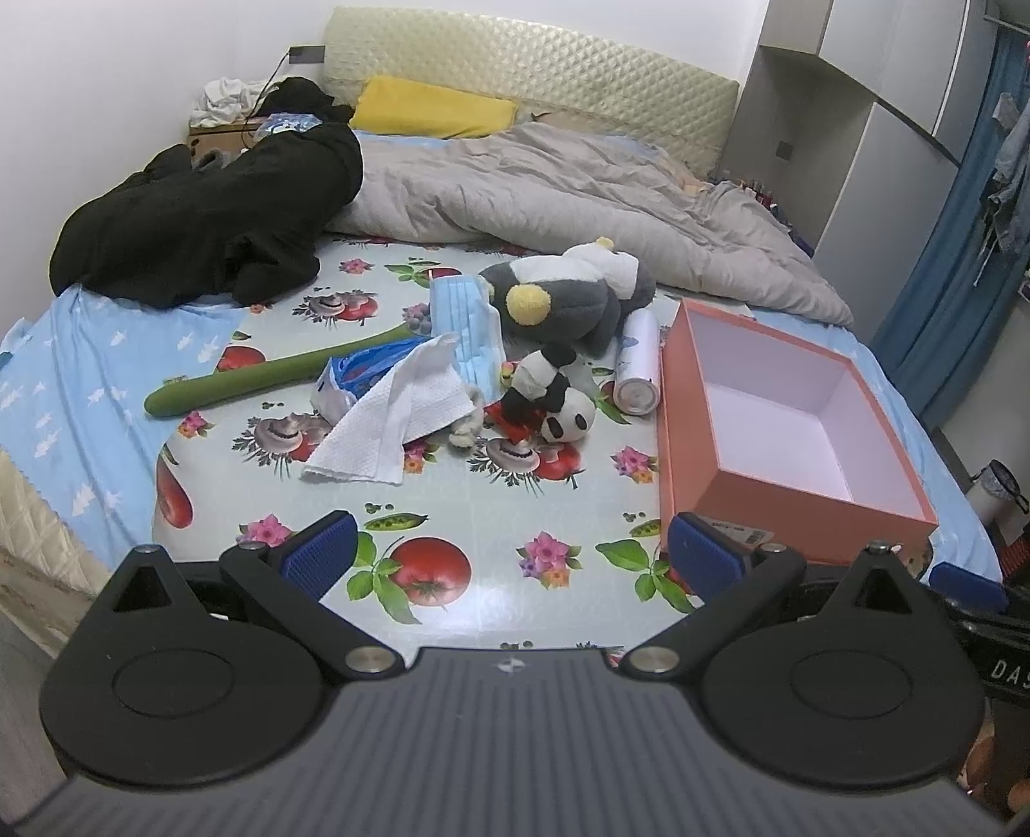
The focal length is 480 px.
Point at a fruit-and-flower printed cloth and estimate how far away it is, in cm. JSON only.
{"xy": [477, 509], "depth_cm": 46.3}
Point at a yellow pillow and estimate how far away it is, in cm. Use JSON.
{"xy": [432, 107], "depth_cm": 165.7}
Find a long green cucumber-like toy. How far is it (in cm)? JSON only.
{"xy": [271, 377], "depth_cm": 52.0}
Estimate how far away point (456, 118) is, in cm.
166.3
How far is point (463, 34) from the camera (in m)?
1.601
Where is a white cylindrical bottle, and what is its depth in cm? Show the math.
Position in the image: (638, 367)
Endpoints: (616, 362), (659, 362)
Size in the image = 659 - 616 = 43 px
Real size ≈ 5.9 cm
Distance = focal length × real size / size in the image = 480 × 5.9 / 43 = 65.9 cm
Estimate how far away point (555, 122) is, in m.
1.849
